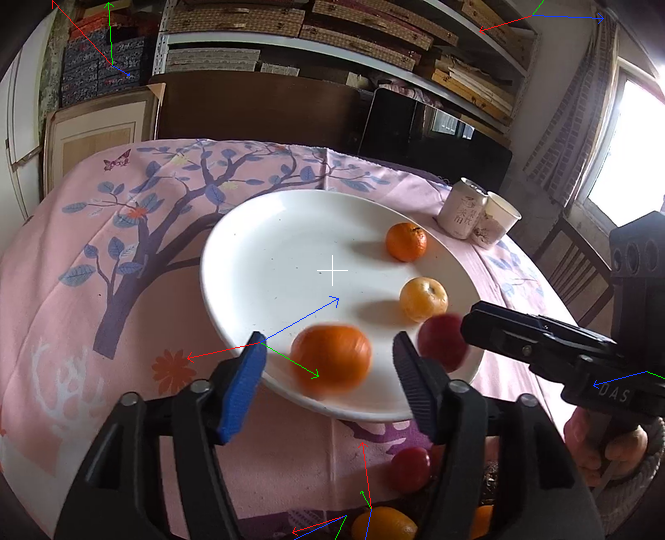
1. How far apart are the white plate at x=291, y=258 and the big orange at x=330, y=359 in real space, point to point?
approximately 131 millimetres
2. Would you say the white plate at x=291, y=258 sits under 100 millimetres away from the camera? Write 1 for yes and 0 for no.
0
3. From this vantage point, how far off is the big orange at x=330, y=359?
approximately 125 millimetres
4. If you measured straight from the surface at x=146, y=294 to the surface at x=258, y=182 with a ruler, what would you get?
approximately 232 millimetres
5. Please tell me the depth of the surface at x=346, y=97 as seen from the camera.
approximately 889 millimetres
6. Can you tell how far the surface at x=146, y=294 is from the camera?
approximately 169 millimetres
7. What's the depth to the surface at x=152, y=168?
approximately 298 millimetres
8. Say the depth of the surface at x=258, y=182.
approximately 341 millimetres
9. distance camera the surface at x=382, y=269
approximately 261 millimetres
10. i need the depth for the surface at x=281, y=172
approximately 372 millimetres
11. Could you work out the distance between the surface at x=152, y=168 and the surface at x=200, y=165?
approximately 80 millimetres
